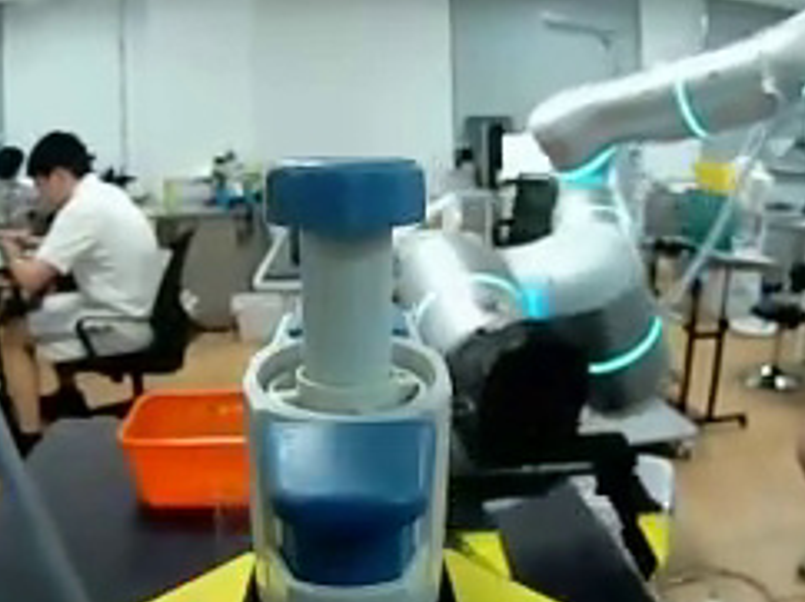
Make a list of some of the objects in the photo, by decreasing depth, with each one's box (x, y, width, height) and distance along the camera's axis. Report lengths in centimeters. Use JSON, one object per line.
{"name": "black office chair", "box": [57, 229, 139, 187], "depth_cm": 257.9}
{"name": "orange plastic basket", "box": [120, 389, 129, 120], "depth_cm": 72.8}

